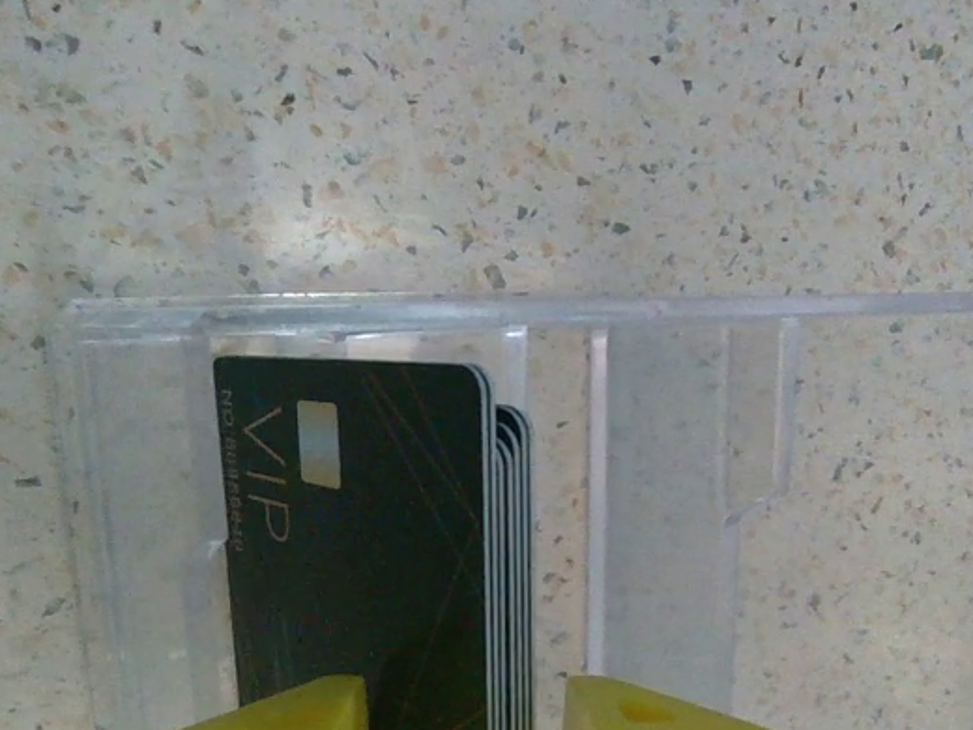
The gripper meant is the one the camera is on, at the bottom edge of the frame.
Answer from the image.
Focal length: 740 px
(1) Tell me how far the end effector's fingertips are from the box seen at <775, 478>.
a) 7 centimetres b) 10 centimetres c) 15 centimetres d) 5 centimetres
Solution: b)
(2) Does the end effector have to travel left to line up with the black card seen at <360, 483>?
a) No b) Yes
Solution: b)
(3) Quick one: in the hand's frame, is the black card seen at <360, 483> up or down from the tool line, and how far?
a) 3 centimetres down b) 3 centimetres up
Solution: b)
